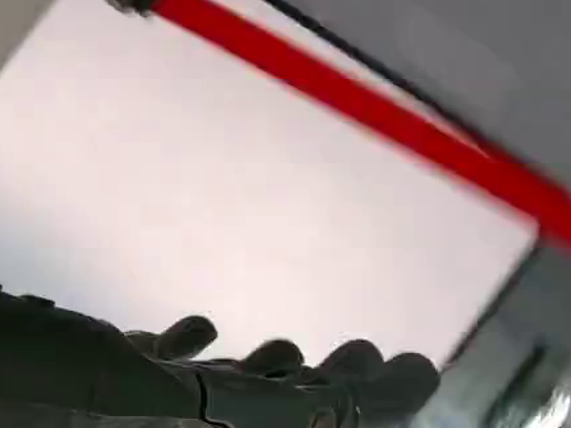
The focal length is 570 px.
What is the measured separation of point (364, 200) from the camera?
109.52 inches

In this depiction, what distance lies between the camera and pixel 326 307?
2.760 meters

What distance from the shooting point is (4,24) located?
3.729 meters

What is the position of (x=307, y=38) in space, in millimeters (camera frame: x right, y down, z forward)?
(118, -942, 3056)

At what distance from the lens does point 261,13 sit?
3.131 metres

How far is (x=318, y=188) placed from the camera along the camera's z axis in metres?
2.826

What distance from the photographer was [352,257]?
276.2 centimetres

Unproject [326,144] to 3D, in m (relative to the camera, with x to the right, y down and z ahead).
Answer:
(0.201, -0.349, 2.850)

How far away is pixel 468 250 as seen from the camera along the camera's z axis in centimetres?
269.3

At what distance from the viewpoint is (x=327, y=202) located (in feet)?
9.221

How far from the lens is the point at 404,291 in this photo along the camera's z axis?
2.718 metres

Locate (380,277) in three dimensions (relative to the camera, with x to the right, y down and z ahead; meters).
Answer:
(0.451, 0.302, 2.737)
